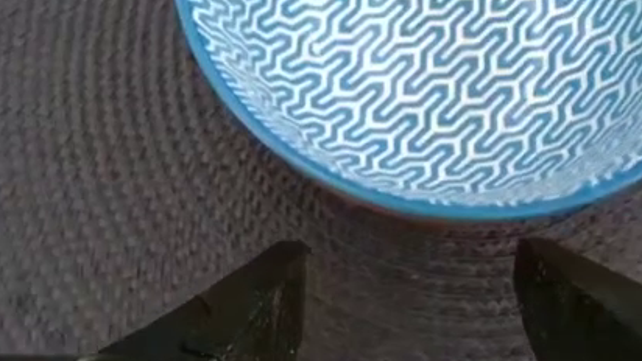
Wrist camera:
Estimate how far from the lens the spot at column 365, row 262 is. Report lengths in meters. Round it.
0.14 m.
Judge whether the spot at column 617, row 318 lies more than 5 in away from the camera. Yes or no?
No.
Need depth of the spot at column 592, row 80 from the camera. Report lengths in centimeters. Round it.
13 cm.
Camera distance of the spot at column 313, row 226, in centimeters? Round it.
14 cm.
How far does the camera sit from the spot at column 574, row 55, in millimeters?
135 mm.
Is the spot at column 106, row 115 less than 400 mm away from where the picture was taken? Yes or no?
Yes.
